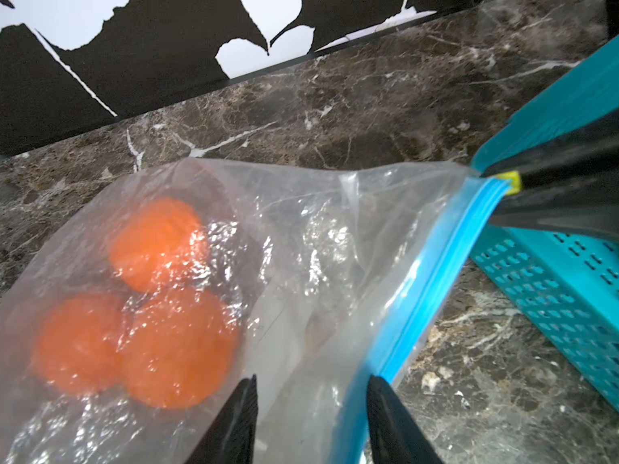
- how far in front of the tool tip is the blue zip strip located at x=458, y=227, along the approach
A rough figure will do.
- 2 centimetres
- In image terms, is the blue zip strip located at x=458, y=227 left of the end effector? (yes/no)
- no
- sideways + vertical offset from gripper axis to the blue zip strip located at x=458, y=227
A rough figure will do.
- right 5 centimetres, up 5 centimetres
